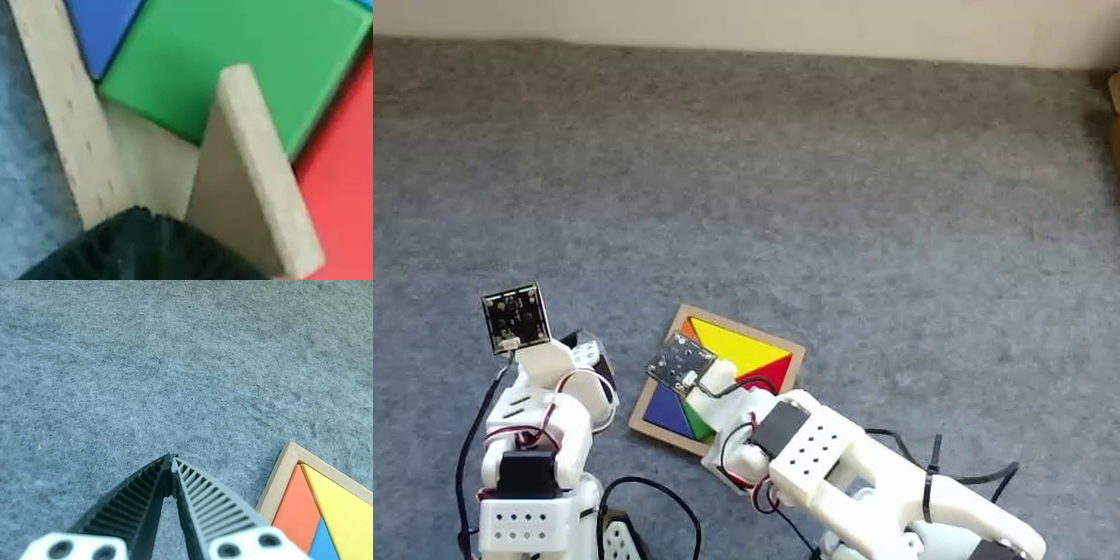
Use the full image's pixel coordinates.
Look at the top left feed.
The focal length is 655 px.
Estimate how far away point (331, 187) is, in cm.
11.6
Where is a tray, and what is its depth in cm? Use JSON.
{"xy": [44, 41], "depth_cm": 11.3}
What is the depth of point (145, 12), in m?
0.111
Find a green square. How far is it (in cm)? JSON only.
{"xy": [233, 25], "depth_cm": 11.0}
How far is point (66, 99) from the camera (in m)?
0.115
